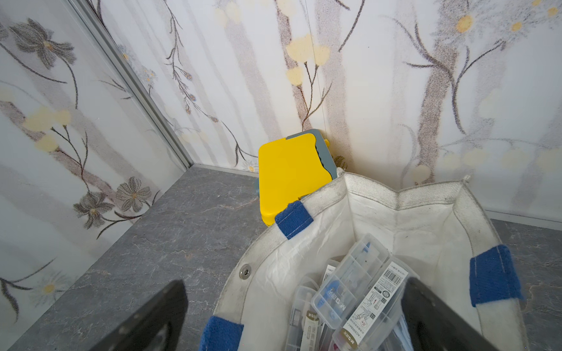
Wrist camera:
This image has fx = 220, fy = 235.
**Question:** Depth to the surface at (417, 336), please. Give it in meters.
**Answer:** Looks like 0.085 m.

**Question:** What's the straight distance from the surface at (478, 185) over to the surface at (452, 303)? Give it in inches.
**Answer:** ~13.9 in

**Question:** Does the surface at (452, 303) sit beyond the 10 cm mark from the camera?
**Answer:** yes

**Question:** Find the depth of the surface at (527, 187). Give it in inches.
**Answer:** 15.3 in or so.

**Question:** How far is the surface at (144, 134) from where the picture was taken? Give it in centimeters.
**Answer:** I'd estimate 76.5 cm.

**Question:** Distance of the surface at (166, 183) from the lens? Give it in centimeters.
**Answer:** That's 85.8 cm.

